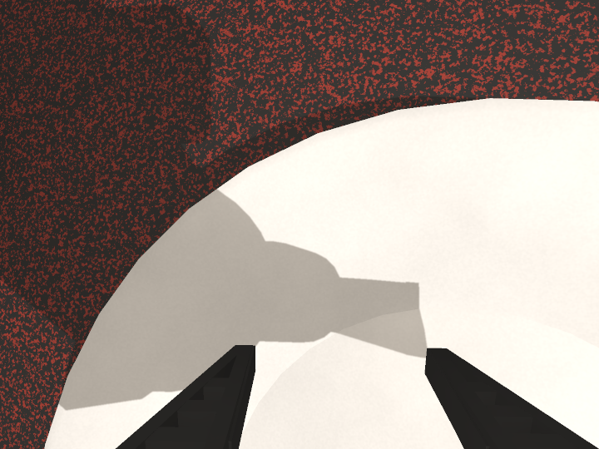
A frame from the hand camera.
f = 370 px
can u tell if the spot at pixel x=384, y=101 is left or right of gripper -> Right
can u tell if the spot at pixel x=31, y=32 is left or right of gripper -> Left
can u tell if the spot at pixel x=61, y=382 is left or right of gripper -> Left
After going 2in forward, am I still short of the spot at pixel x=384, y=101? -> Nope
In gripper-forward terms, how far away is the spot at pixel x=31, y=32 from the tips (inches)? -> Roughly 3.3in
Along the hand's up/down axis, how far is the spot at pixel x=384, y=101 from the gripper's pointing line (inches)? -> Up 2.7in
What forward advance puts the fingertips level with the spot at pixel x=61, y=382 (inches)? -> Roughly 1.3in
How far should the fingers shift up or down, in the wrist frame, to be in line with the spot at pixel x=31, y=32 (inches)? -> Up 4.0in
